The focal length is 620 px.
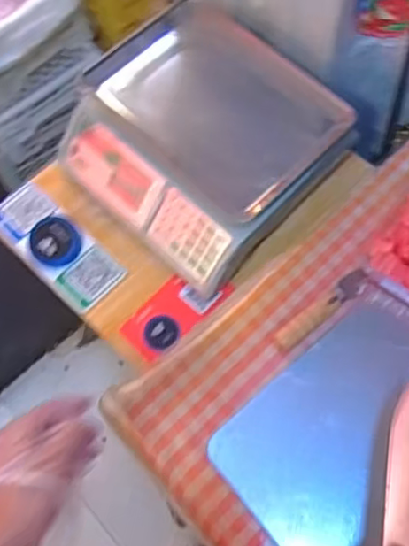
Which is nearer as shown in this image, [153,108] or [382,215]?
[382,215]

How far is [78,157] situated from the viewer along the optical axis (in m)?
0.933

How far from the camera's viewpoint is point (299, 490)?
61.2cm

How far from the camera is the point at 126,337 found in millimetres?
874

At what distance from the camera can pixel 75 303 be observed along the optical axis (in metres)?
0.897

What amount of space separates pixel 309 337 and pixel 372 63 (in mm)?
491

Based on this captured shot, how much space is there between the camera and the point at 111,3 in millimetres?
1277

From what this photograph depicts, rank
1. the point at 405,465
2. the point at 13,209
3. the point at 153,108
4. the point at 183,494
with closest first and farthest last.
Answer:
the point at 405,465 → the point at 183,494 → the point at 153,108 → the point at 13,209

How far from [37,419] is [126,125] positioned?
45.4 cm

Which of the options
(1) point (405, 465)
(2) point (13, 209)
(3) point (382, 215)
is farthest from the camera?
(2) point (13, 209)

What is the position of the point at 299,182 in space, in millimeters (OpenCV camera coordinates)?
(130, -124, 836)

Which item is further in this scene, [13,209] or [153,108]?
[13,209]

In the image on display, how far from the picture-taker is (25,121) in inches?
53.62

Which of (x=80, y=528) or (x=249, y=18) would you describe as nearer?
(x=249, y=18)

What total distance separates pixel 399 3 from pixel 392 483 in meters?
0.639

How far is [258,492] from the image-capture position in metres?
0.613

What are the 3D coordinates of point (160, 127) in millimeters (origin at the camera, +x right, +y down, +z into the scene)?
(-60, -201, 856)

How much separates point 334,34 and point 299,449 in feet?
1.785

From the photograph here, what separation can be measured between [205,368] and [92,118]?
42.9 cm

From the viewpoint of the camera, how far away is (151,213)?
2.902 ft

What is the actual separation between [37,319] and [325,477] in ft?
3.861

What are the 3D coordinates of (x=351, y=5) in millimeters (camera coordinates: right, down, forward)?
(192, -351, 788)

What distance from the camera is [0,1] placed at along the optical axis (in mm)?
1327
